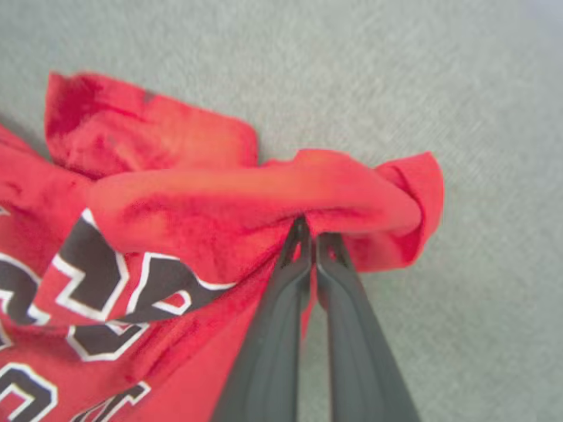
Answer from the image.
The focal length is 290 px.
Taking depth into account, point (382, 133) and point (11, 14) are 9.4 inches apart.
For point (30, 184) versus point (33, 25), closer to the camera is point (30, 184).
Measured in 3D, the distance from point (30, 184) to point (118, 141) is 1.8 inches.
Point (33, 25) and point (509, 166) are 12.1 inches apart.
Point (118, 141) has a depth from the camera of 6.3 inches.
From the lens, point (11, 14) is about 7.0 inches away.
